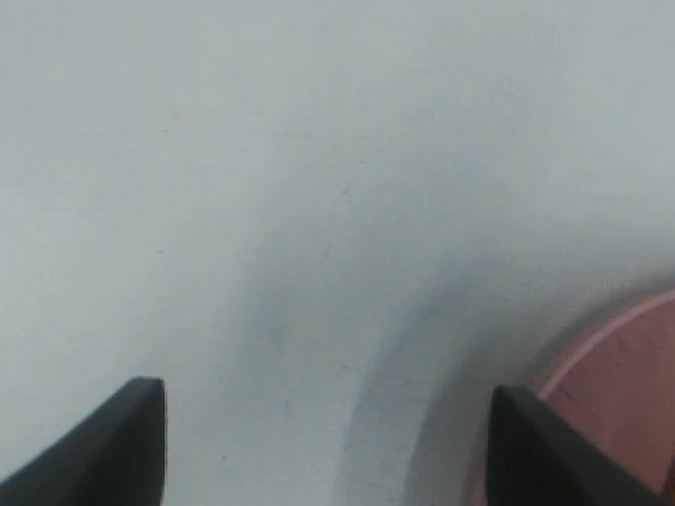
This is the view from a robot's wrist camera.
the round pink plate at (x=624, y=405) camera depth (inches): 10.3
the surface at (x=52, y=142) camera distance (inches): 9.2
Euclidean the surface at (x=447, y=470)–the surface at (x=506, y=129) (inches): 4.7
